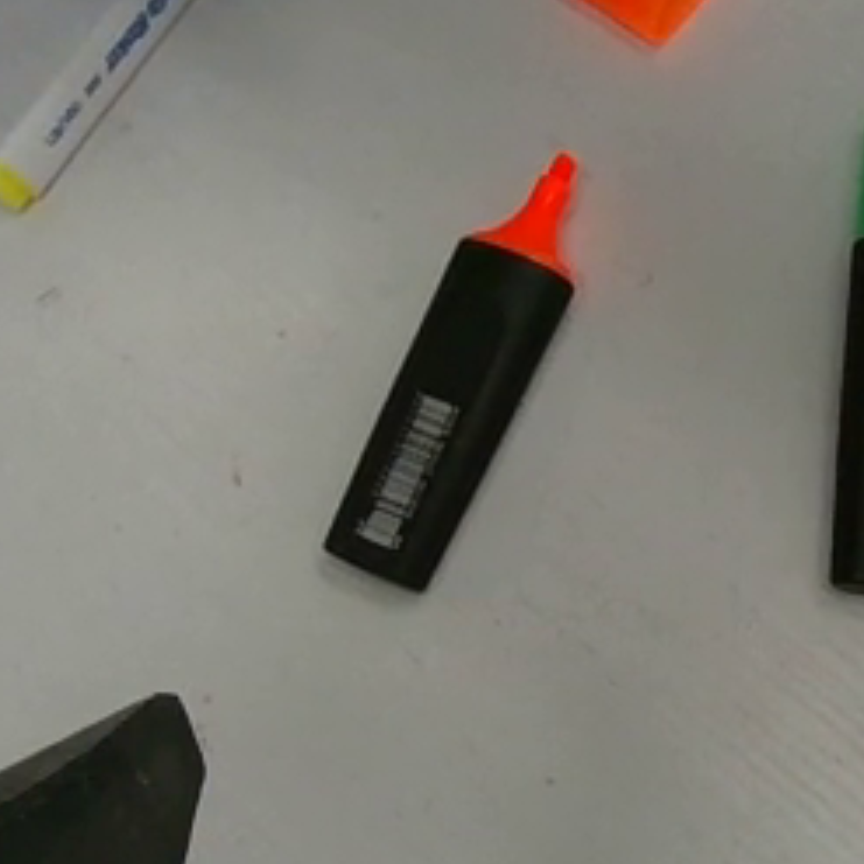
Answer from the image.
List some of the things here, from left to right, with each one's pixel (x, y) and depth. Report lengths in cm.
1. black orange highlighter: [501, 299]; 28.6 cm
2. orange highlighter cap: [533, 232]; 29.3 cm

